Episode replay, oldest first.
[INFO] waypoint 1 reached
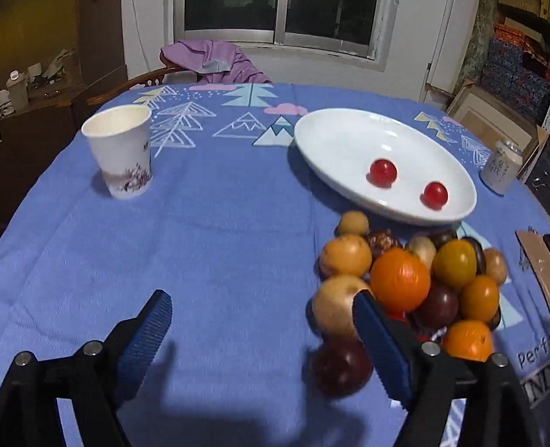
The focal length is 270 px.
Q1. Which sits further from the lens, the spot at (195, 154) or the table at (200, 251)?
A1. spot at (195, 154)

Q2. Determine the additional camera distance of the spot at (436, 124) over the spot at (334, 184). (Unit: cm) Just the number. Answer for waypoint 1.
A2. 26.1

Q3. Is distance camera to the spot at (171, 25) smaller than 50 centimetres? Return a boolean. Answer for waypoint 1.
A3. false

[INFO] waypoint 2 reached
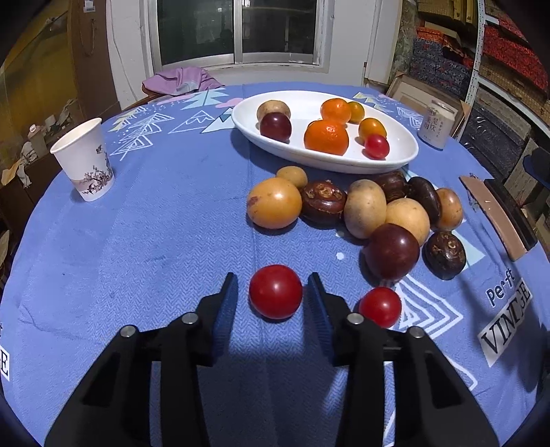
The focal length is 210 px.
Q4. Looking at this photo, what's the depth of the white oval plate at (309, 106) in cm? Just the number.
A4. 32.5

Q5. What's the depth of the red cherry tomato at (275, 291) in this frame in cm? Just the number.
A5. 10.5

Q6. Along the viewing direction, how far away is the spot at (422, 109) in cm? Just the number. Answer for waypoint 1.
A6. 57.7

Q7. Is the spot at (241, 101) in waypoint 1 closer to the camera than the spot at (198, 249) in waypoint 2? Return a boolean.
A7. false

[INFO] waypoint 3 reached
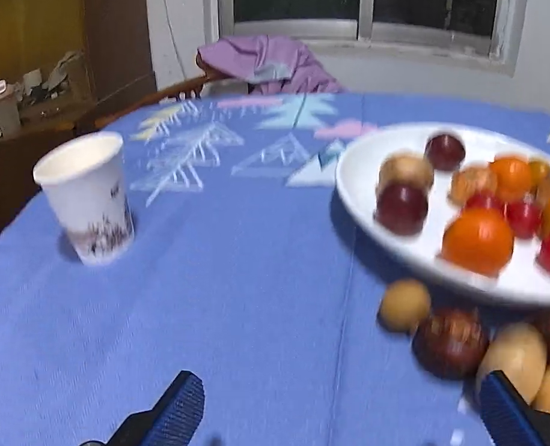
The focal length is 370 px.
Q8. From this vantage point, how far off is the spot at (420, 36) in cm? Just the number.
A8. 123.5

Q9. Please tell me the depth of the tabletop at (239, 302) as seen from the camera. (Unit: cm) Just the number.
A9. 22.5

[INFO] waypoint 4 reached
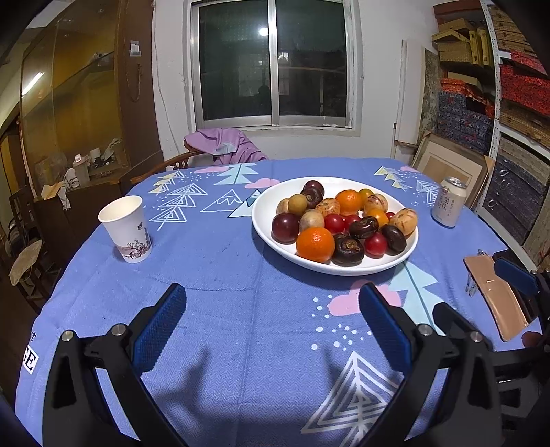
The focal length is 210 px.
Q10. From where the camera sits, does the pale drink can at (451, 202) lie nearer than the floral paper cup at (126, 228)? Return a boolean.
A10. false

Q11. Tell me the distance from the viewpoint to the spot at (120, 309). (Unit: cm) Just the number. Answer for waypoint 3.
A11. 22.8

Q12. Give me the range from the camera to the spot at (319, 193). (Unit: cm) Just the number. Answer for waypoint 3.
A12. 32.5

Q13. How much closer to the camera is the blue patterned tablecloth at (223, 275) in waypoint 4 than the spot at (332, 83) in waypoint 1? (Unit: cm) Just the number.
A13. 103.3

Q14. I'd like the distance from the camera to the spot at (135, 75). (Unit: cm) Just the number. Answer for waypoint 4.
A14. 76.5

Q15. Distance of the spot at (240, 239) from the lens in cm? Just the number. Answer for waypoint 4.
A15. 31.1

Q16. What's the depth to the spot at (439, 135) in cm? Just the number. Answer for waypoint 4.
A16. 105.3

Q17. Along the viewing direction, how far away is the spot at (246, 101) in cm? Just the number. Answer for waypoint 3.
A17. 54.9

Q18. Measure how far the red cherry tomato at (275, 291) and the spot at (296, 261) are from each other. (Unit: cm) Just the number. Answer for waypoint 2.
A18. 4.4

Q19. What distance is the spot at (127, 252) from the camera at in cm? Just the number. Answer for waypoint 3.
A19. 27.7

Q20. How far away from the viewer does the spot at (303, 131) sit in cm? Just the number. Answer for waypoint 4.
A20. 129.7

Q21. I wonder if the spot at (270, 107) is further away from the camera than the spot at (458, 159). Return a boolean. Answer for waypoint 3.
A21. true

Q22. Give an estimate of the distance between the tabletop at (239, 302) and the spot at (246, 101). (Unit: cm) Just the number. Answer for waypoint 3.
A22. 40.0

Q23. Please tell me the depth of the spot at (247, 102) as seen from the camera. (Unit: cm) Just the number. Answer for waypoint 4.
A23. 128.3

